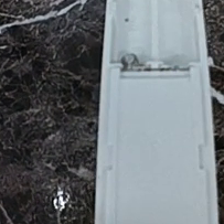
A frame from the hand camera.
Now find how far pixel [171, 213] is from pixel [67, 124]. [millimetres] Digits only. 151
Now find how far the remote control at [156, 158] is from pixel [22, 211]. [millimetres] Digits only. 152
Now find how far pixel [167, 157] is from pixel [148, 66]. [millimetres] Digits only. 26
